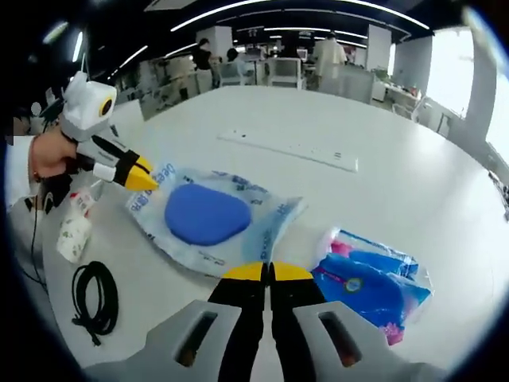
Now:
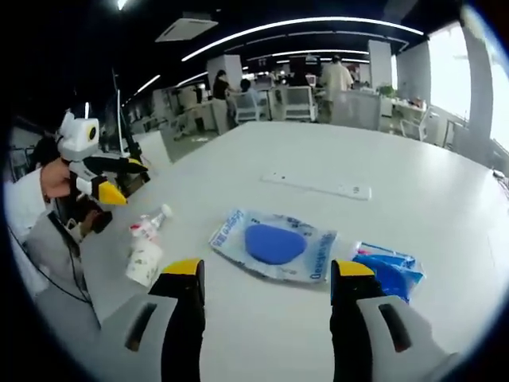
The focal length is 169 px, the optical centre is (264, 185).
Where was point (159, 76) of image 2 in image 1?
[146, 46]
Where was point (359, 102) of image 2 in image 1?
[351, 79]
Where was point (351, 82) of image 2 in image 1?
[344, 59]
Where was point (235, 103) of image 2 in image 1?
[220, 73]
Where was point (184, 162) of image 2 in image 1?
[146, 125]
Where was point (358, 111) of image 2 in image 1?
[349, 88]
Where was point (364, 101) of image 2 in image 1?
[357, 78]
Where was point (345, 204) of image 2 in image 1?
[320, 169]
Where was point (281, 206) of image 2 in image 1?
[230, 166]
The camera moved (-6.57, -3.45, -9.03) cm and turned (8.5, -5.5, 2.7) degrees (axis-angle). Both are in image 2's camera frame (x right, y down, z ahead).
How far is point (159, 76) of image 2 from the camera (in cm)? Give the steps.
Same point in image 1: (146, 46)
Lens distortion: too large to triangulate
Depth by eye ≈ 371.2 cm
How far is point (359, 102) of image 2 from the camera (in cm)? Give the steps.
Same point in image 1: (351, 79)
Lens distortion: too large to triangulate
Depth by eye ≈ 112.7 cm
